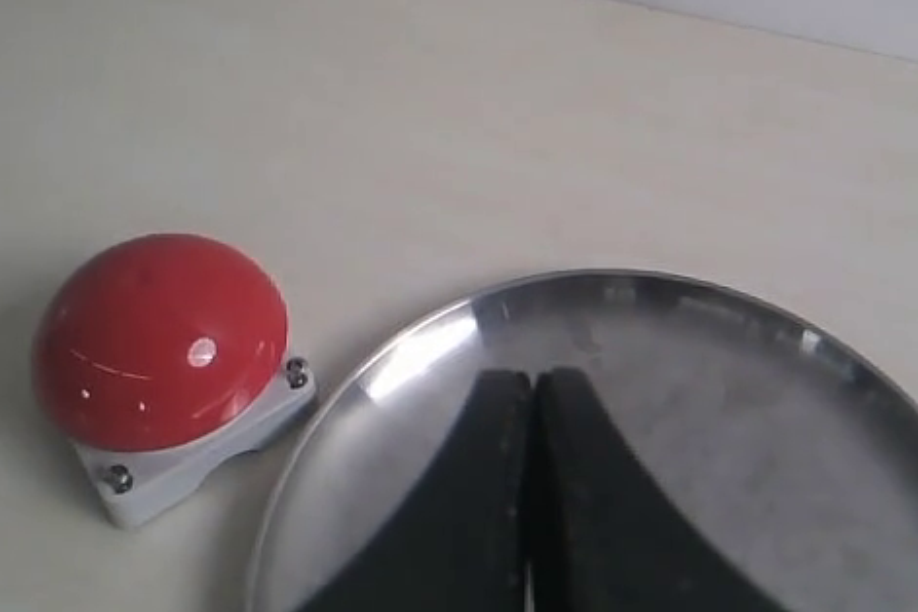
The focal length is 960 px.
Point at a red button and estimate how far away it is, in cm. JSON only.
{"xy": [158, 338], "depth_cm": 35.2}
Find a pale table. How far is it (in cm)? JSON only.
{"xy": [492, 115], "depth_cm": 56.0}
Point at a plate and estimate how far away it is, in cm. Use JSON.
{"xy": [784, 523], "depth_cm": 36.6}
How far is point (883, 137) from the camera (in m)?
0.548
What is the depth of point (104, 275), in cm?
36.4
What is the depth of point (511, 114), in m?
0.563
